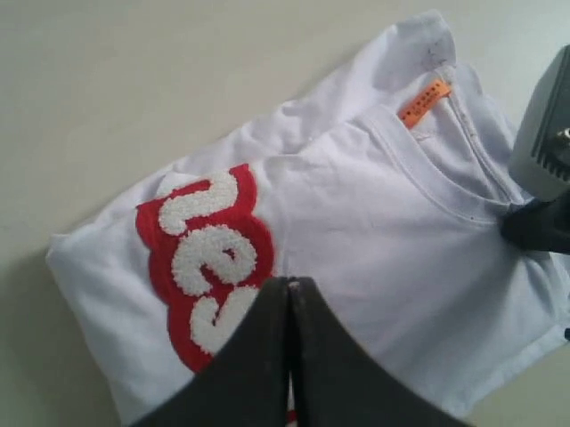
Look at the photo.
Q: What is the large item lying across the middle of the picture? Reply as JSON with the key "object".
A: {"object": "white T-shirt"}
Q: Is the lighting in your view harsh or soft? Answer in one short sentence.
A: The lighting is soft and rather dim, with only gentle shadows.
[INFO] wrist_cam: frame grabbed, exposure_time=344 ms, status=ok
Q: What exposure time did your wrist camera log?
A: 344 ms
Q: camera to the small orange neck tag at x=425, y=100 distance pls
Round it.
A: 31 cm
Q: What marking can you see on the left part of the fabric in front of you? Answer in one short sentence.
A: It has fuzzy white letters on a red background.
